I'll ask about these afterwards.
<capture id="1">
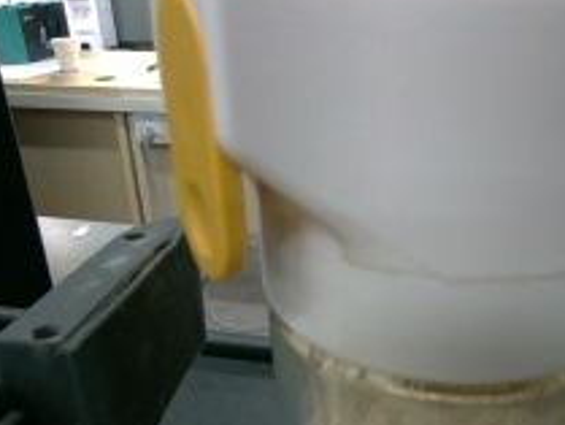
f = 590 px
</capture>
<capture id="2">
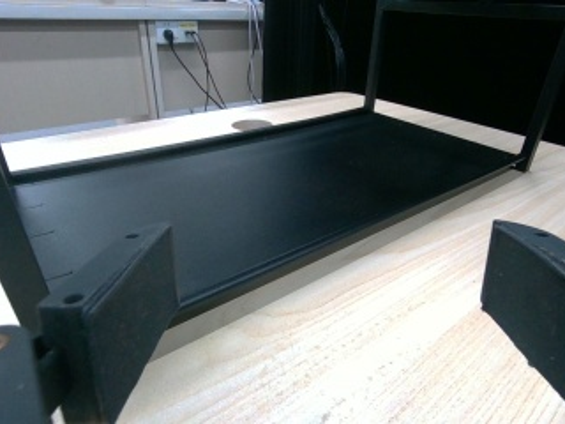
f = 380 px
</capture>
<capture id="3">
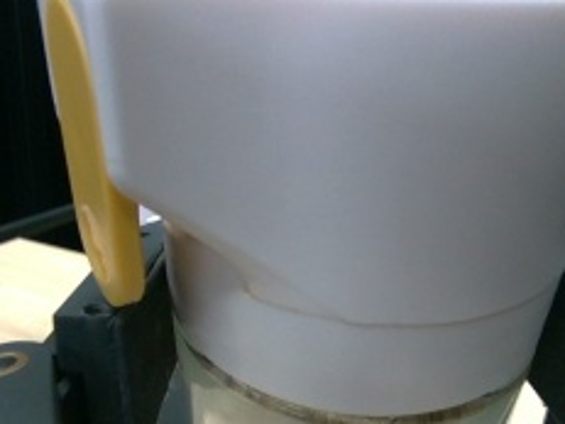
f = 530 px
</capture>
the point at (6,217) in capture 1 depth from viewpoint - 4.4 ft
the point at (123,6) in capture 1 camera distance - 13.1 ft
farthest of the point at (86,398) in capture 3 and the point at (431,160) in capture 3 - the point at (86,398) in capture 3
